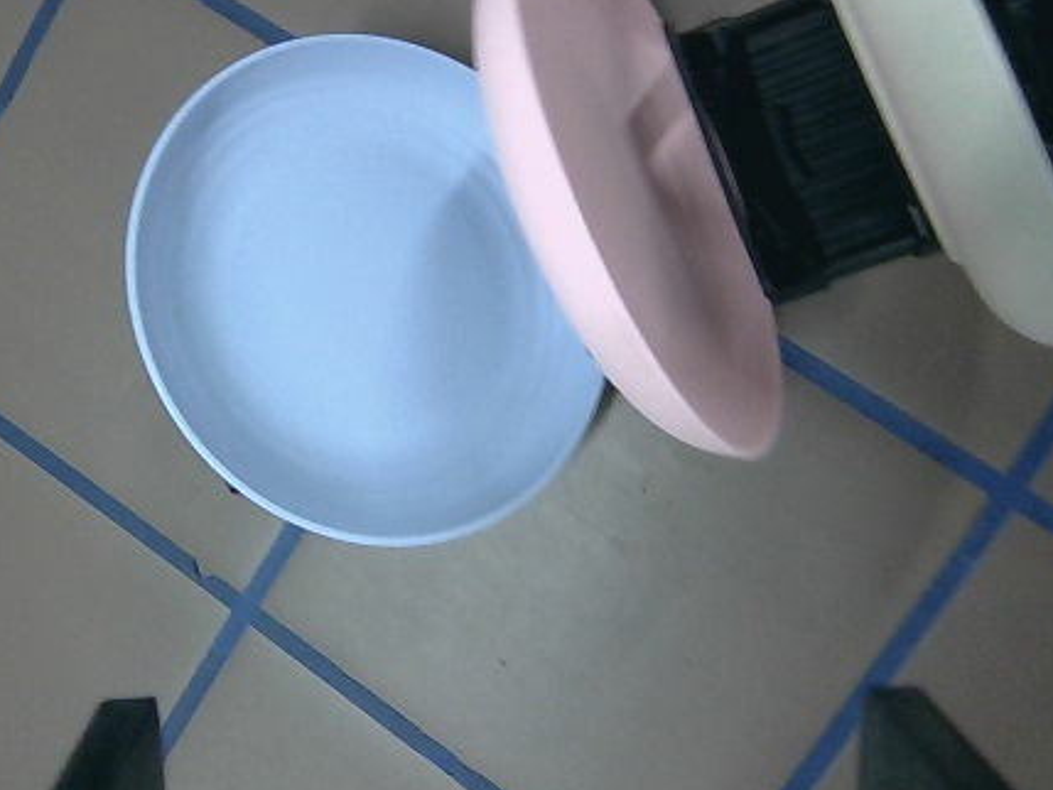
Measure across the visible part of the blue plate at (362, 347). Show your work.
Actual span ~ 20.2 cm
Edge pixels: (243, 61), (444, 538)
Span in pixels = sqrt((444 - 243)**2 + (538 - 61)**2) = 518 px
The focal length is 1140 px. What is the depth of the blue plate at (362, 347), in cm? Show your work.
Depth = focal length * actual span / span in pixels = 1140 * 20.2 / 518 = 44.5 cm
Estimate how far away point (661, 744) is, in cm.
49.0
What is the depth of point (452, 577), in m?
0.507
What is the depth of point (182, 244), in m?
0.464
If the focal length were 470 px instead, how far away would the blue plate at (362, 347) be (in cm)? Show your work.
Depth = focal length * actual span / span in pixels = 470 * 20.2 / 518 = 18.3 cm
